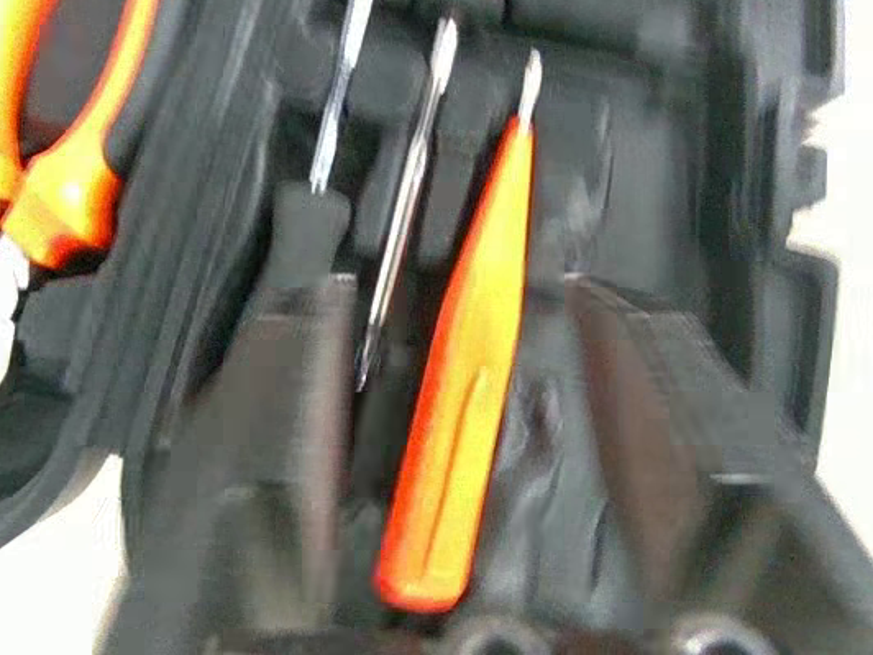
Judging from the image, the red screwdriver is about 11.0 cm long.
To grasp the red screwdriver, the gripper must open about 1.8 cm.
